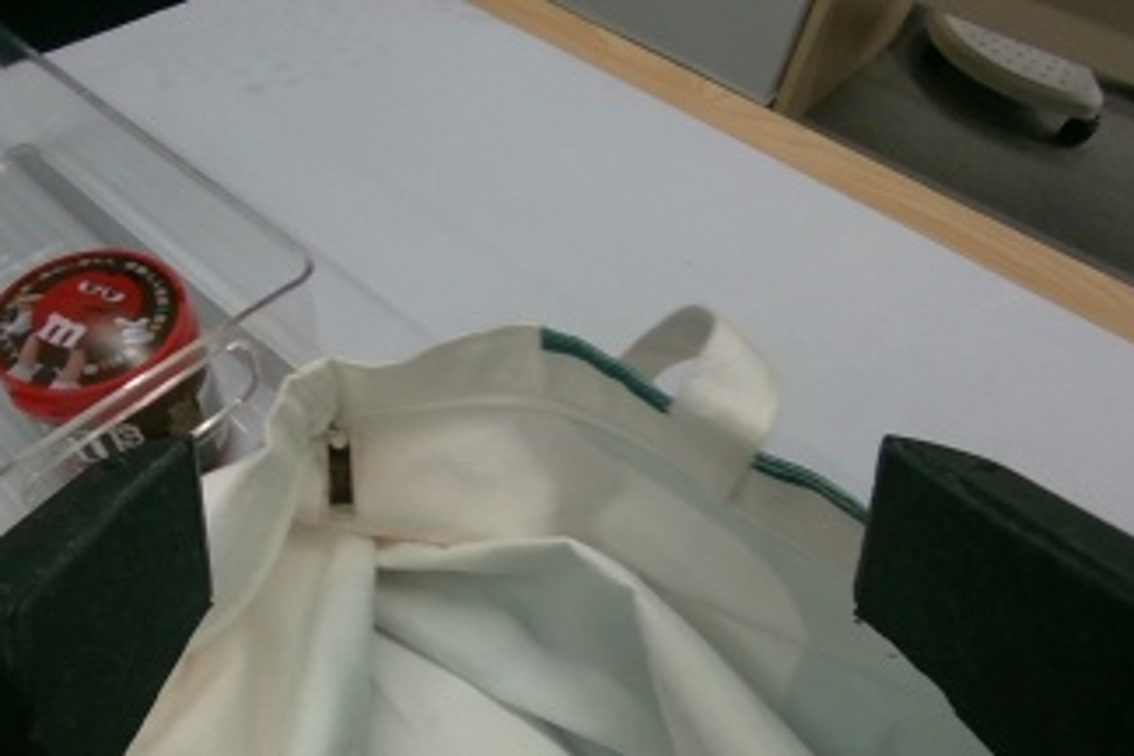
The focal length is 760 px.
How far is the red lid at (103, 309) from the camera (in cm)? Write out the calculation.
True size ≈ 6.1 cm
Edge pixels: (0, 376), (165, 270)
Size in pixels = √((165 − 0)² + (376 − 270)²) = 196 px
Distance = focal length × true size / size in pixels = 760 × 6.1 / 196 = 23.7 cm
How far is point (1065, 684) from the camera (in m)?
0.067
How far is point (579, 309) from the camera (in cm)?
36.9
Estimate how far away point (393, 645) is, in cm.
26.2
